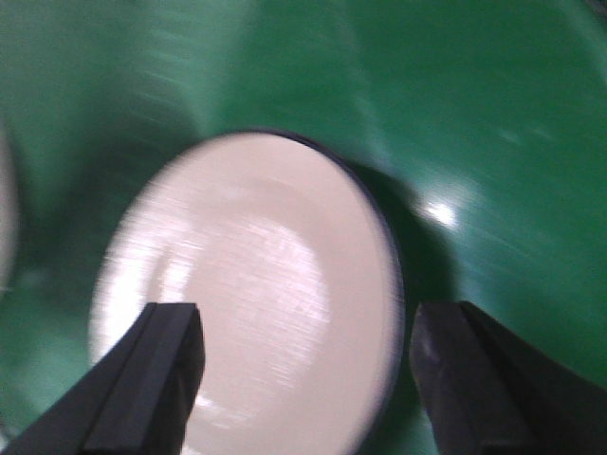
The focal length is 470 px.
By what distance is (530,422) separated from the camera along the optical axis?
7.2cm

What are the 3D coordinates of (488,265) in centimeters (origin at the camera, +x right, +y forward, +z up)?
(9.5, 24.0, -2.7)

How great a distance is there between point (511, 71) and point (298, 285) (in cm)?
16.8

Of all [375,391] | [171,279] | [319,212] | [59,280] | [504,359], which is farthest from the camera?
[59,280]

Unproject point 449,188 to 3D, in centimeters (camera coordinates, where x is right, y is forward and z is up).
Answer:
(8.0, 25.7, 1.4)

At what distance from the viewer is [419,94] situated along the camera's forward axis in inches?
10.99

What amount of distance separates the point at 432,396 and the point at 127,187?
347mm

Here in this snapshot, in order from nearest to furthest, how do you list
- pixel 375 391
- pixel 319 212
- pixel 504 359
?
pixel 504 359
pixel 375 391
pixel 319 212

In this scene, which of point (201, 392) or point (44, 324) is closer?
point (201, 392)

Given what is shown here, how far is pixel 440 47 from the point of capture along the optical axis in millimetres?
276

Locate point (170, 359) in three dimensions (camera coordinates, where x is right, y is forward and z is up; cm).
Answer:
(-2.5, 8.9, -2.8)

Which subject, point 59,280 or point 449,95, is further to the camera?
point 59,280

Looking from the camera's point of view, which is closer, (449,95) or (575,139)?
(575,139)

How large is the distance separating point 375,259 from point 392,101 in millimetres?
106

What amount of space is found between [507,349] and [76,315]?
0.39 m

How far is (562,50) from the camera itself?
240mm

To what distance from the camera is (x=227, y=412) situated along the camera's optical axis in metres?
0.28

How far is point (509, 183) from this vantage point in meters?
0.24

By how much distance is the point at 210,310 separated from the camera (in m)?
0.30

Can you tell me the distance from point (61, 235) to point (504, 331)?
41.8 cm

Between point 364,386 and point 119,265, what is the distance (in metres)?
0.20

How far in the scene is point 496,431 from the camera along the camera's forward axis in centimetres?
7.1

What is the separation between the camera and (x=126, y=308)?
32.6 centimetres
